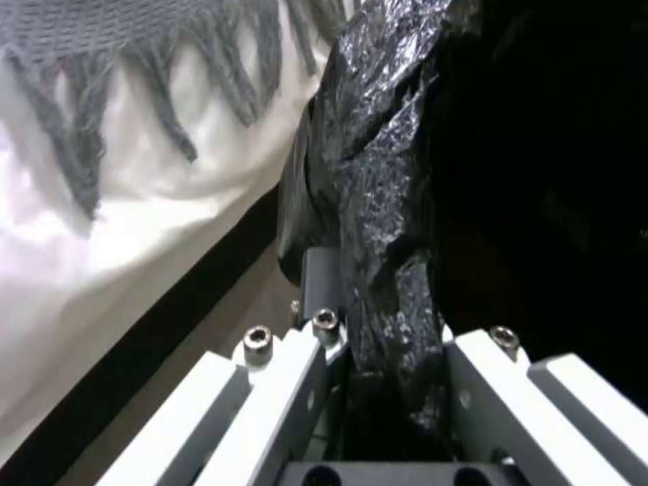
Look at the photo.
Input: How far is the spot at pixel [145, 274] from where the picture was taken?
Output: 29.7 centimeters
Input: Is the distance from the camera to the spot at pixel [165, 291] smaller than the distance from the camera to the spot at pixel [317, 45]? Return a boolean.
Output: true
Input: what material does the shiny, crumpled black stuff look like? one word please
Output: plastic
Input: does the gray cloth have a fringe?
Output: yes, along its edge
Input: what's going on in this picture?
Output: a robot gripper is reaching toward some shiny, crumpled black plastic next to white fabric and a gray fringed cloth.
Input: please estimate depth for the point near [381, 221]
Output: 9.1 centimeters
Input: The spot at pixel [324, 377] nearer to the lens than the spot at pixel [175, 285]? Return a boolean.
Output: true
